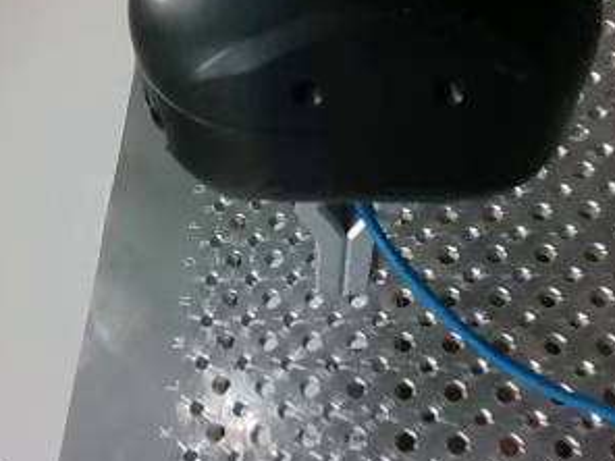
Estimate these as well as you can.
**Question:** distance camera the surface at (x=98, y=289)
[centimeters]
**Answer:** It's 31.3 centimeters away.

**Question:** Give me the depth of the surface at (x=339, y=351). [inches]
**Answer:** Roughly 10.9 inches from the viewpoint.

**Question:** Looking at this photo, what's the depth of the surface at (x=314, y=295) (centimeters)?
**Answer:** About 29.2 centimeters.

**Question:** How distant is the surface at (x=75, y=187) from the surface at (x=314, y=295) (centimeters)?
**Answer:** About 15.1 centimeters.

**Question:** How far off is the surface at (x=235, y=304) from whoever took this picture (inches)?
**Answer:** Around 11.7 inches.

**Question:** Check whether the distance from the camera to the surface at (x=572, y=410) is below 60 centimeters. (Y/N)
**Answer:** Y

